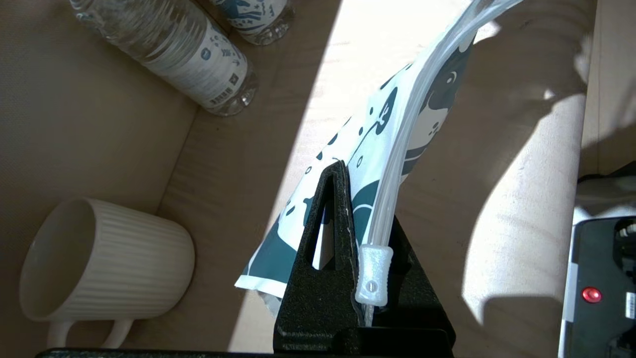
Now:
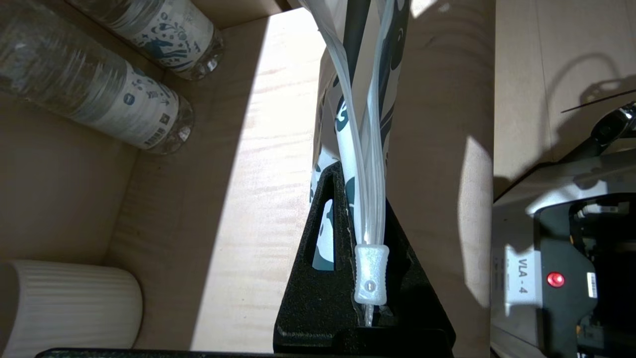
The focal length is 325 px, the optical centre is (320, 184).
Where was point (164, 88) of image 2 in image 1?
[235, 48]
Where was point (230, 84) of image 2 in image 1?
[299, 52]
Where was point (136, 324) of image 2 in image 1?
[188, 276]
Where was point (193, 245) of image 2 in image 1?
[250, 206]
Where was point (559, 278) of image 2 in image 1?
[596, 294]
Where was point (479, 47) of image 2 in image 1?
[578, 34]
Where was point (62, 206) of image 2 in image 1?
[126, 154]
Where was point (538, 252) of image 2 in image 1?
[576, 265]
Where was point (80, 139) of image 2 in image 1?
[148, 91]
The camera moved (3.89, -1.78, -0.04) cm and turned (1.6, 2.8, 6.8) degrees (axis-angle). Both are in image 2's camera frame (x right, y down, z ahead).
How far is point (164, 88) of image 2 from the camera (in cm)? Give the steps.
Same point in image 1: (235, 48)
Lens distortion: small
Without the rotation = (235, 48) rotated by (-1.6, -2.8, -6.8) degrees = (204, 69)
Shift in x = 204 − 164 = 40 px
Pixels from centre = 204 − 320 = -116 px
Depth = (focal length × move right − pixels from centre × move ahead) / shift = (325 × 3.89 − (-116) × (-0.04)) / 40 = (1264.25 − 4.64) / 40 = 1259.61 / 40 = 31.5 cm
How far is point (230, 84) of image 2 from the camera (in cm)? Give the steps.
Same point in image 1: (299, 52)
Lens distortion: small
Without the rotation = (299, 52) rotated by (-1.6, -2.8, -6.8) degrees = (268, 66)
Shift in x = 268 − 230 = 38 px
Pixels from centre = 268 − 320 = -52 px
Depth = (focal length × move right − pixels from centre × move ahead) / shift = (325 × 3.89 − (-52) × (-0.04)) / 38 = (1264.25 − 2.08) / 38 = 1262.17 / 38 = 33.2 cm
